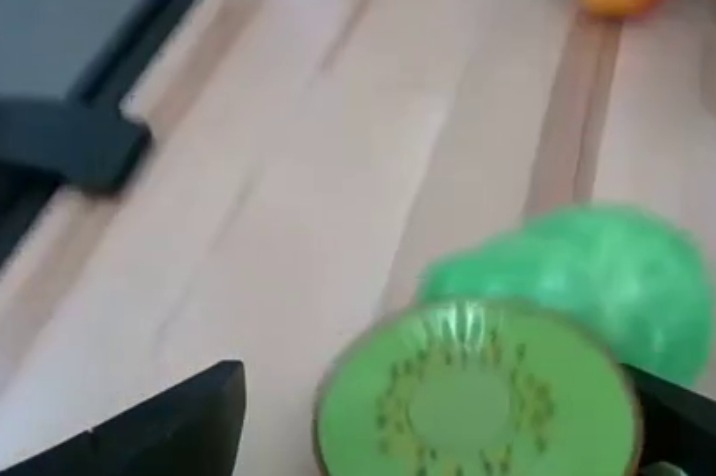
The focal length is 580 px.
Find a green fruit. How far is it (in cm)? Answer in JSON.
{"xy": [581, 270], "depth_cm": 11.1}
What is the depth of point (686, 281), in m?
0.111
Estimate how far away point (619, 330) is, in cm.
10.8
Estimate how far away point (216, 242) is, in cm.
15.1
